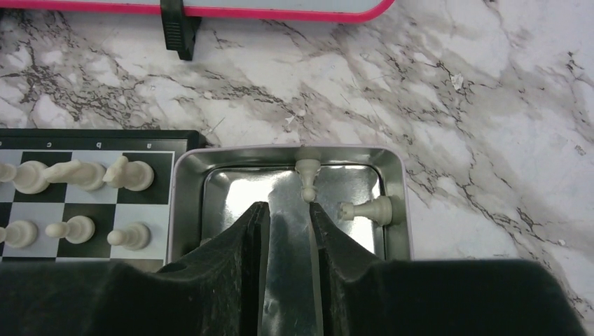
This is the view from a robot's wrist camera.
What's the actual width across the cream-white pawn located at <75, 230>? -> 1.3 centimetres
